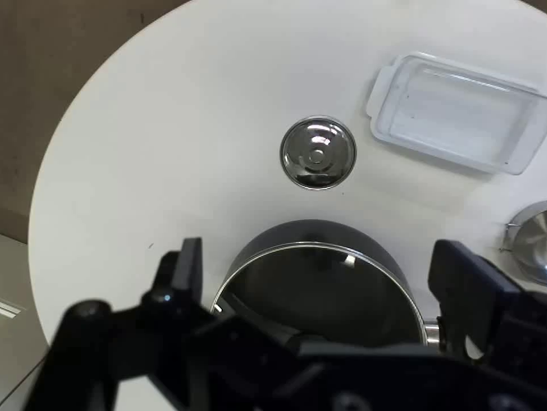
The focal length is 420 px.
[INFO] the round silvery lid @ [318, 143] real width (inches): 3.7
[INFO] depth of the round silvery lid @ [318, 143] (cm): 52.3
